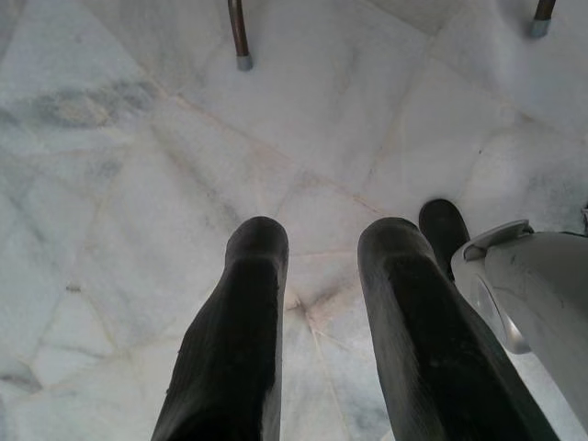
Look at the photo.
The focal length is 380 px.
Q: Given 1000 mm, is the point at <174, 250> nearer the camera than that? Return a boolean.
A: true
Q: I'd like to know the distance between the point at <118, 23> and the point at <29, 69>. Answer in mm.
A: 199
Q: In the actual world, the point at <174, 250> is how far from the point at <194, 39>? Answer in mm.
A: 376
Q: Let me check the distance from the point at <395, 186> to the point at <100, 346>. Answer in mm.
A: 630
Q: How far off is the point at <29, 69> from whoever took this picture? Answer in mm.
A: 709
